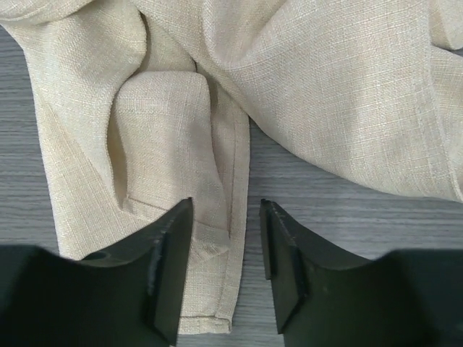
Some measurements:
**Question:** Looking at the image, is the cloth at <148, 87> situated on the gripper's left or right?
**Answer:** left

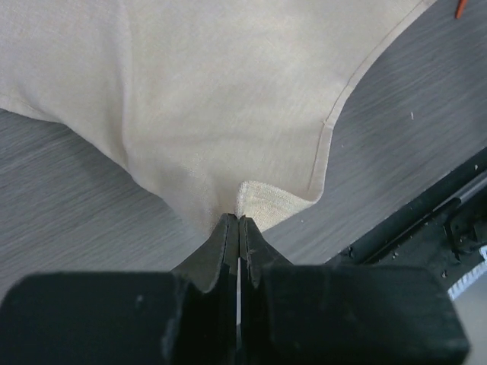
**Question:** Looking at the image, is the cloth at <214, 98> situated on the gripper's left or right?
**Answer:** left

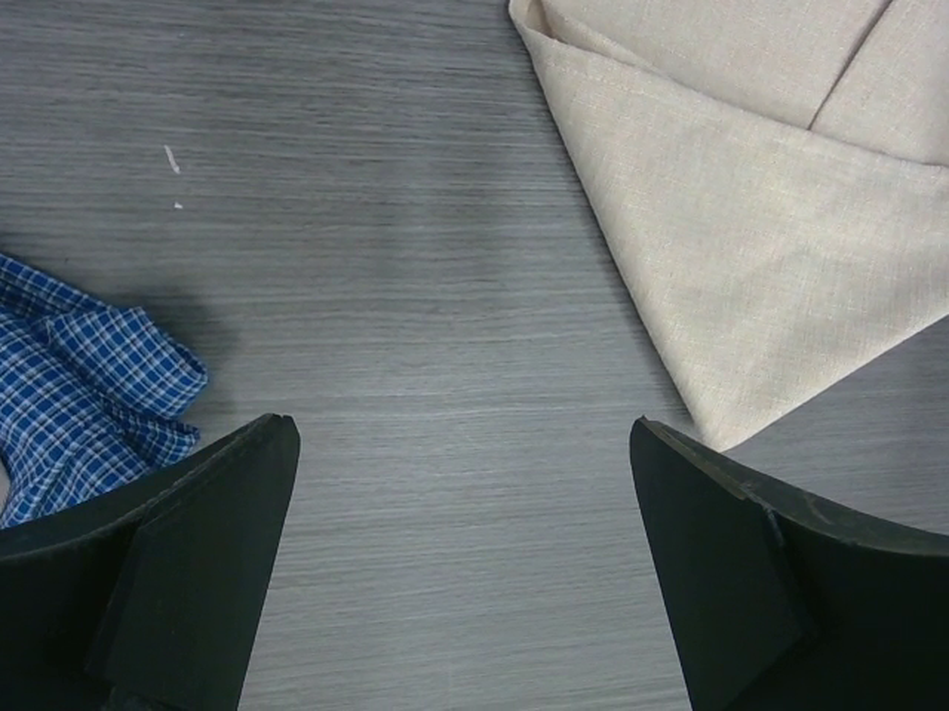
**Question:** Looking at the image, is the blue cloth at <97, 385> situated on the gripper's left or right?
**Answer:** left

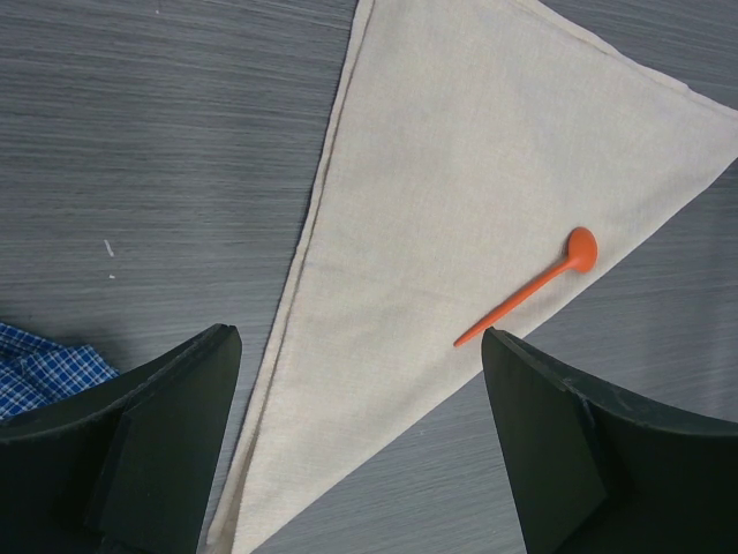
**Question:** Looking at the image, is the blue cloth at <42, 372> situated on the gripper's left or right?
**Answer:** left

